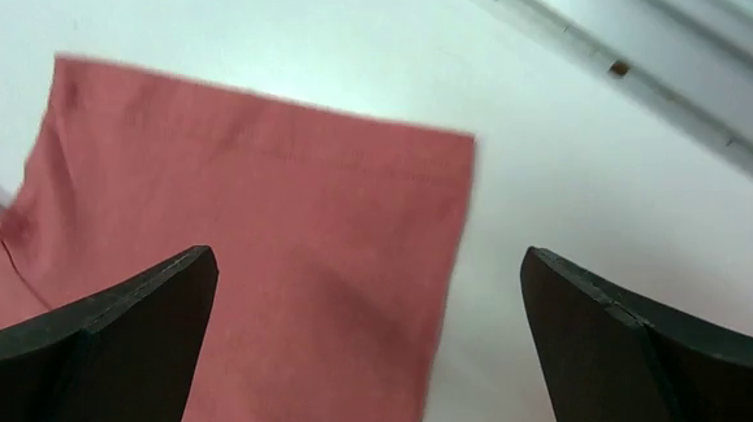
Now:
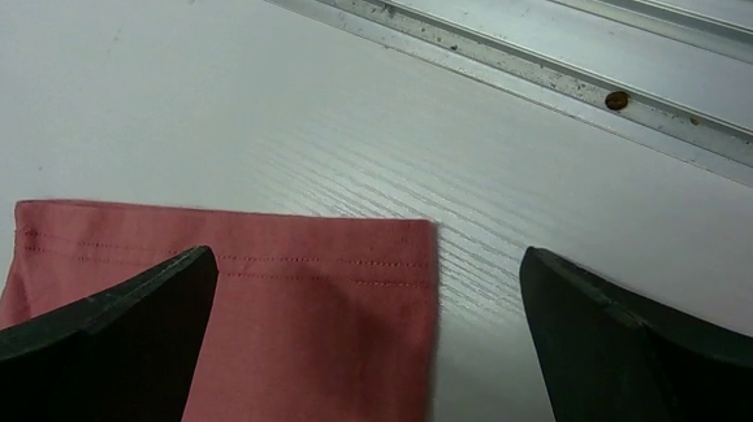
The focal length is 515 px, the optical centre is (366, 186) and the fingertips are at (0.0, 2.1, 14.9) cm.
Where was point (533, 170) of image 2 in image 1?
[552, 110]
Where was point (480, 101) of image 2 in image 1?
[515, 45]
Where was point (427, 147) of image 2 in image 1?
[470, 74]
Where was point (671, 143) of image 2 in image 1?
[653, 110]
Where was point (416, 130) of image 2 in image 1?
[461, 59]
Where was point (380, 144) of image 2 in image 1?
[430, 65]
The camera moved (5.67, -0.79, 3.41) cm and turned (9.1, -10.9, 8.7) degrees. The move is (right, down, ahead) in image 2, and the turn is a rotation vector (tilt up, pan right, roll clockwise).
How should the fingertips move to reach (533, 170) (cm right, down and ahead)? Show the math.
Same point in image 1: (552, 110)
Lens distortion: small
Without the rotation = (552, 110) rotated by (-9.1, 10.9, -8.7) degrees = (659, 152)
Shift in x = 659 - 533 = 126 px
Pixels from centre = 659 - 366 = 293 px
Depth = (focal length × move right - pixels from centre × move ahead) / shift = (515 × 5.67 - 293 × 3.41) / 126 = (2920.05 - 999.13) / 126 = 1920.92 / 126 = 15.2 cm
Right of the camera = (x - centre x) × depth / focal length = (533 - 366) × 15.2 / 515 = 4.9 cm
Down from the camera = (y - centre y) × depth / focal length = (170 - 186) × 15.2 / 515 = -0.5 cm
From the fingertips = (right, down, depth) - fingertips = (4.9, -0.5, 15.2) - (0.0, 2.1, 14.9) = (4.9, -2.6, 0.3) cm
Between the fingers? no
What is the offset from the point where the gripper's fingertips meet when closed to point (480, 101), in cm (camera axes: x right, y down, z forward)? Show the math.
Same point in image 1: (515, 45)
Lens distortion: small
Without the rotation = (515, 45) rotated by (-9.1, 10.9, -8.7) degrees = (603, 94)
Shift in x = 603 - 480 = 123 px
Pixels from centre = 603 - 366 = 237 px
Depth = (focal length × move right - pixels from centre × move ahead) / shift = (515 × 5.67 - 237 × 3.41) / 123 = (2920.05 - 808.17) / 123 = 2111.88 / 123 = 17.2 cm
Right of the camera = (x - centre x) × depth / focal length = (480 - 366) × 17.2 / 515 = 3.8 cm
Down from the camera = (y - centre y) × depth / focal length = (101 - 186) × 17.2 / 515 = -2.8 cm
From the fingertips = (right, down, depth) - fingertips = (3.8, -2.8, 17.2) - (0.0, 2.1, 14.9) = (3.8, -4.9, 2.3) cm
Between the fingers? no
